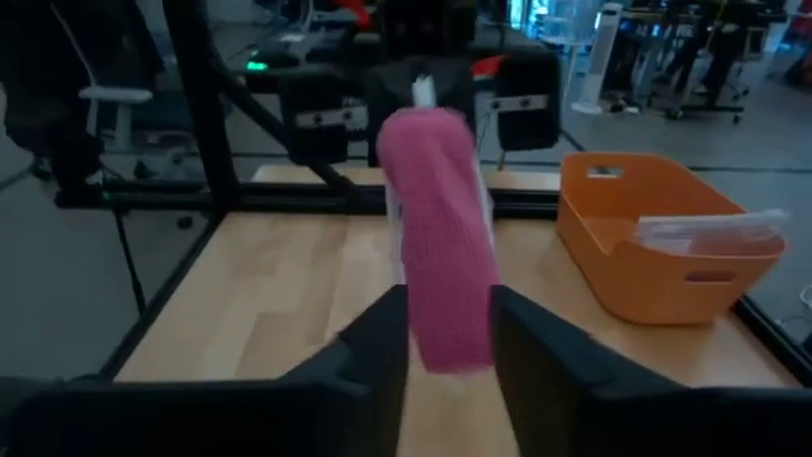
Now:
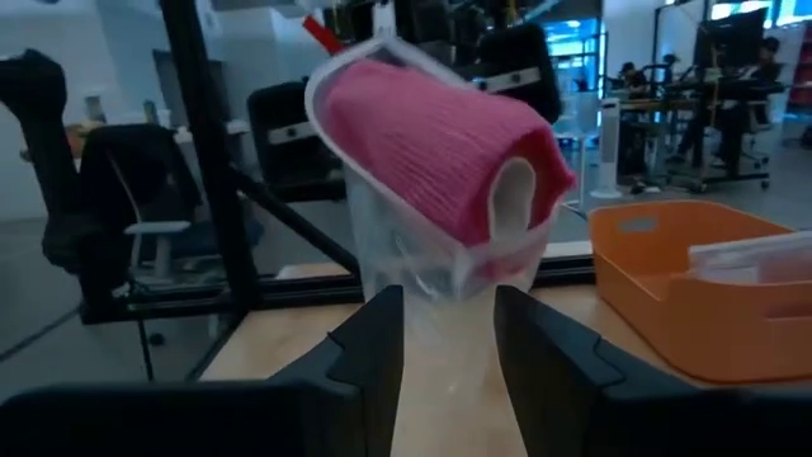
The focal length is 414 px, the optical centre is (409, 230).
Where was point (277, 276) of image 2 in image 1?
[254, 176]
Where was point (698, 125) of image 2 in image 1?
[693, 45]
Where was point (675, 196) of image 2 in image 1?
[650, 121]
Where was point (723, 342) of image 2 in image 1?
[648, 295]
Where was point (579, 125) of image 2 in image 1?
[575, 29]
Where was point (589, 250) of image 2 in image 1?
[557, 188]
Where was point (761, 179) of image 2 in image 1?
[736, 113]
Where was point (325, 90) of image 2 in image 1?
moved
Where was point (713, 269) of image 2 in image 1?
[656, 236]
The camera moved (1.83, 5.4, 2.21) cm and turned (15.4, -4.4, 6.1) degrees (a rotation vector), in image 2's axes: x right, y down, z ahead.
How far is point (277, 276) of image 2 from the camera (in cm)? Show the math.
Match in image 1: (254, 176)
Lens distortion: small
Without the rotation = (254, 176) rotated by (-15.4, 4.4, -6.1) degrees = (290, 303)
Disparity in y = 303 - 276 = 27 px
Pixels from centre = 303 - 230 = 73 px
Depth = (focal length * move down - pixels from centre * move ahead) / disparity = (414 * 5.4 - 73 * 2.21) / 27 = (2235.6 - 161.33) / 27 = 2074.27 / 27 = 76.8 cm
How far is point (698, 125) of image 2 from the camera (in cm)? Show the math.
Match in image 1: (693, 45)
Lens distortion: small
Without the rotation = (693, 45) rotated by (-15.4, 4.4, -6.1) degrees = (699, 132)
Disparity in y = 132 - 125 = 7 px, too small to triangulate
Depth by eye: about 373.8 cm
